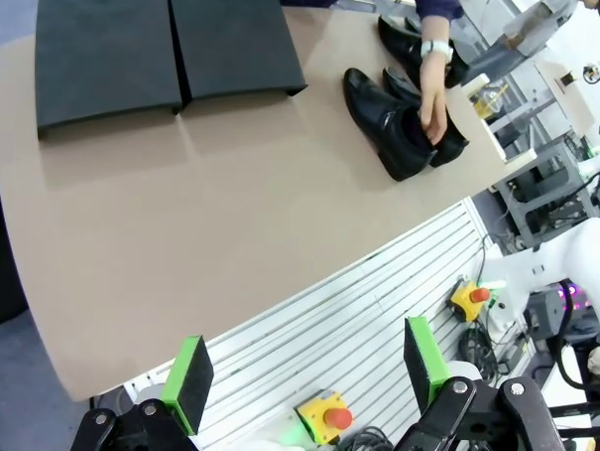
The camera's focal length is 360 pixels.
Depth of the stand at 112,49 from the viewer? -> I'd say 0.426m.
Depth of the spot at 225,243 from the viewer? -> I'd say 0.511m.
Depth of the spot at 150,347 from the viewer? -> I'd say 0.416m.
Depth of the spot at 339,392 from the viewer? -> I'd say 0.657m.
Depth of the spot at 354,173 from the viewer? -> I'd say 0.669m.
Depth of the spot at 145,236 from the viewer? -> I'd say 0.459m.
